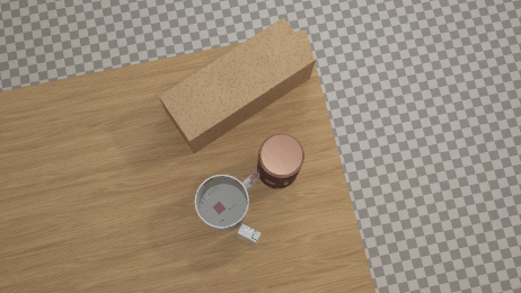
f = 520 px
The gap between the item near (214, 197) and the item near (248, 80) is 68 mm.
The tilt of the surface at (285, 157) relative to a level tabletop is 0 deg.
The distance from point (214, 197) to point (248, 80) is 214 mm.
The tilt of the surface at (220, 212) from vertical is 90 deg.
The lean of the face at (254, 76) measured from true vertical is 90 deg.
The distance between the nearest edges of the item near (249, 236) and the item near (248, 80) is 161 mm.
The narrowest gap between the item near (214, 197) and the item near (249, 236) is 6 mm.
